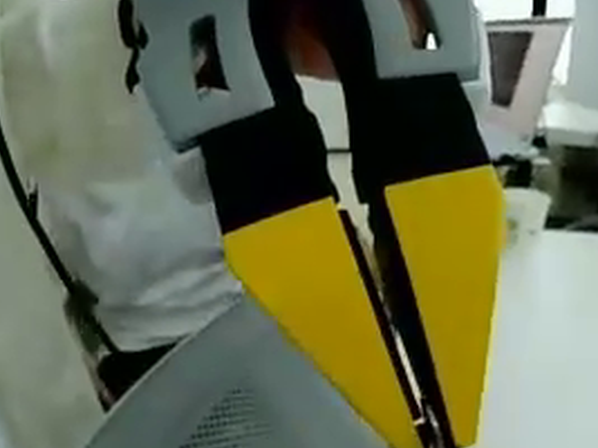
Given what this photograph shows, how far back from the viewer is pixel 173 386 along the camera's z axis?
0.725 feet

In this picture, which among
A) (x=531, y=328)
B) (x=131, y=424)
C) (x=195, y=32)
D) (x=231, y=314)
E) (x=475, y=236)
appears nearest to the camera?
(x=475, y=236)

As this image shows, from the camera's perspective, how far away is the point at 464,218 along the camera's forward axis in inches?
3.06

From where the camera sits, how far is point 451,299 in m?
0.075

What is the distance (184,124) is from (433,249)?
0.054 meters

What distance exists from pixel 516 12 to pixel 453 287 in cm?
461.2

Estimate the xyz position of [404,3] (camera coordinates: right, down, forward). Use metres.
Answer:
(0.020, -0.051, 0.098)

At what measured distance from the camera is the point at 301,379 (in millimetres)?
286

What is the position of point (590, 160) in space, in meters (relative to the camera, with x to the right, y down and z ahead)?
(1.543, -0.412, 2.235)

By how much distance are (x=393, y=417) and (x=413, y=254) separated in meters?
0.029

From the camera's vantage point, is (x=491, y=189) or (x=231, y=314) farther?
(x=231, y=314)

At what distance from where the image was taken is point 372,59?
91mm

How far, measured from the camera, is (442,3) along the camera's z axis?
0.092 metres

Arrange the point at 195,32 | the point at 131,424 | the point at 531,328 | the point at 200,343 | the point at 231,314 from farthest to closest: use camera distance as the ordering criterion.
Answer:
the point at 531,328, the point at 231,314, the point at 200,343, the point at 131,424, the point at 195,32

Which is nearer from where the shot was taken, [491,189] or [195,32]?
[491,189]

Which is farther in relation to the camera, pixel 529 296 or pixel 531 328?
pixel 529 296

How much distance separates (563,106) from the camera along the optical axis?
110.05 inches

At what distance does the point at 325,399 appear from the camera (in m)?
0.295

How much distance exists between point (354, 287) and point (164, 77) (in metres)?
0.060

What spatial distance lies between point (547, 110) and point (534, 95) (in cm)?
216.1

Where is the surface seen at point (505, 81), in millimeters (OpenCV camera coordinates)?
(351, -273, 782)

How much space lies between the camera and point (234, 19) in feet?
0.317

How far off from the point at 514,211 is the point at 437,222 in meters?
0.585
